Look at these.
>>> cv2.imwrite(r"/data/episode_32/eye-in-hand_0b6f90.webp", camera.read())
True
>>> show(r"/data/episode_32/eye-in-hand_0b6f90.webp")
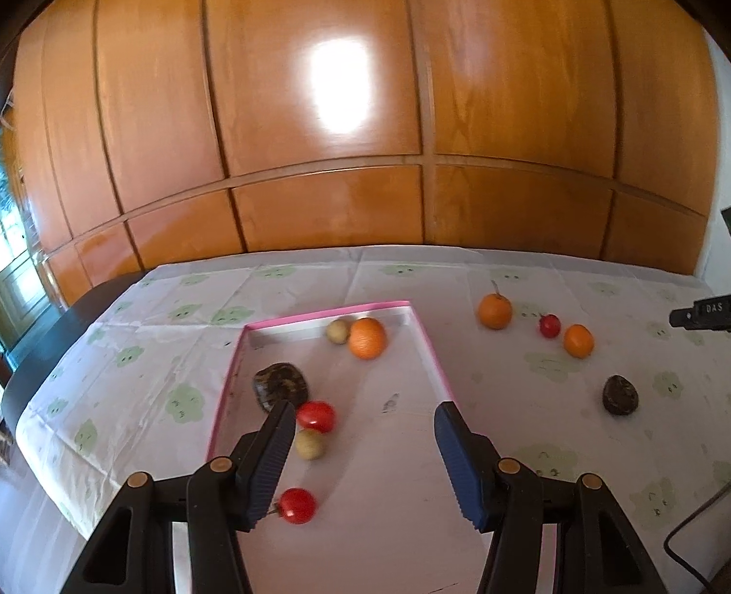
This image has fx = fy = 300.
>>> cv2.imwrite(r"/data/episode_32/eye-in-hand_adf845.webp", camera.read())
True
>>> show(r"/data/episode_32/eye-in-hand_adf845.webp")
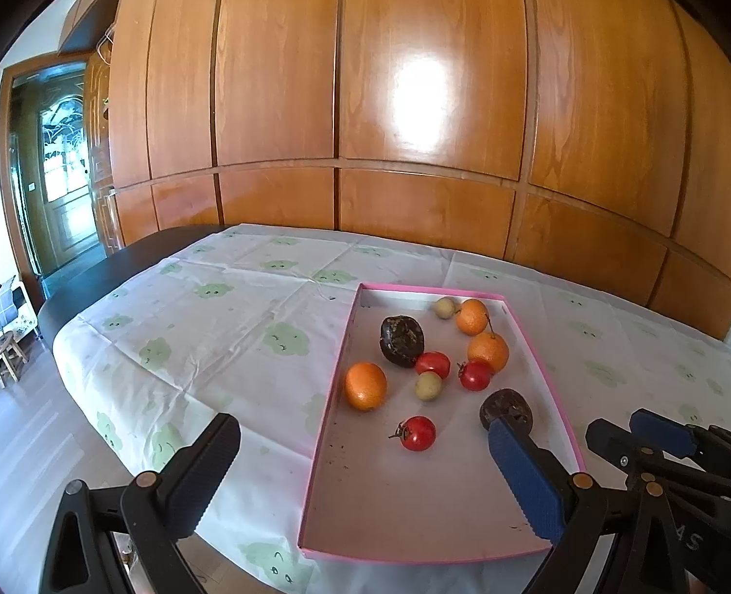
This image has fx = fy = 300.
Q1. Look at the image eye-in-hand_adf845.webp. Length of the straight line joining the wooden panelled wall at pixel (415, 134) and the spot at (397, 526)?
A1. approximately 59.5 centimetres

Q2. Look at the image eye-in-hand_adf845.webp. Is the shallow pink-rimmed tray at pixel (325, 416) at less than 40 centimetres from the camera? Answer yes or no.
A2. yes

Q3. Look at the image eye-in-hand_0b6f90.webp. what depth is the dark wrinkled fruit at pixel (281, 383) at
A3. approximately 22.8 centimetres

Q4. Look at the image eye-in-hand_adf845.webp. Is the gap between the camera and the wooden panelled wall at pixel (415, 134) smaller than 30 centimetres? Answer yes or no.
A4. no

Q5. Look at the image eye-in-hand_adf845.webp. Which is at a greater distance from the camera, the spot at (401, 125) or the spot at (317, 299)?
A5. the spot at (401, 125)

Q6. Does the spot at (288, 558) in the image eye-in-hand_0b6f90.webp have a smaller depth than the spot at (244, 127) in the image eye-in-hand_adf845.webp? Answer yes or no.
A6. yes

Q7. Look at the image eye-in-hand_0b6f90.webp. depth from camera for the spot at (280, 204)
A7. approximately 53.8 centimetres

